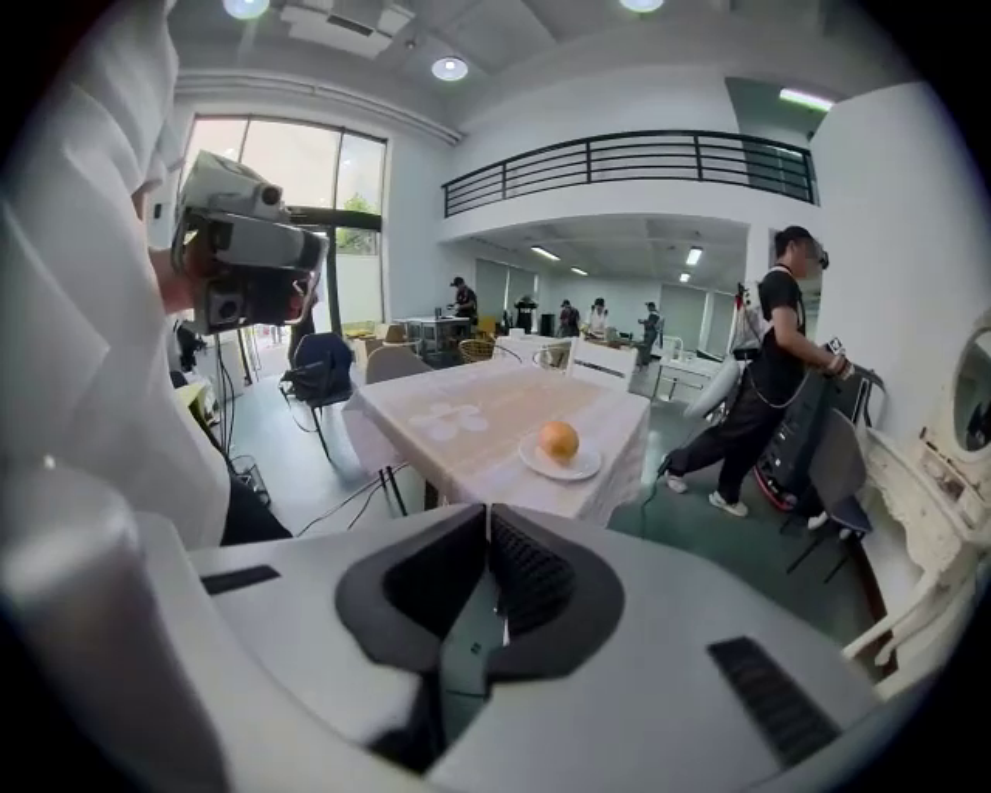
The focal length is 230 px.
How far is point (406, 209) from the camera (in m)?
3.697
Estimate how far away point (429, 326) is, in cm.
359.9
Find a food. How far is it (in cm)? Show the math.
Location: (559, 440)
Opposite edges: (542, 426), (575, 454)
Apparent size = √((575 − 542)² + (454 − 426)²) = 43 px
True size ≈ 7.5 cm
Distance from the camera = focal length × true size ÷ apparent size = 230 × 7.5 ÷ 43 = 40.1 cm
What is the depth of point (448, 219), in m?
4.165
